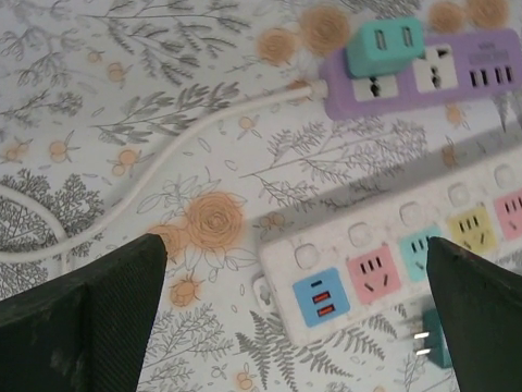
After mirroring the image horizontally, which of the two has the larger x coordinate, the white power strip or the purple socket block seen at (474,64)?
The white power strip
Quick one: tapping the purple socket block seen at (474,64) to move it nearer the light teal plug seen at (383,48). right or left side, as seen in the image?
Right
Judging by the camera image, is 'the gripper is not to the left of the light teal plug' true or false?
False
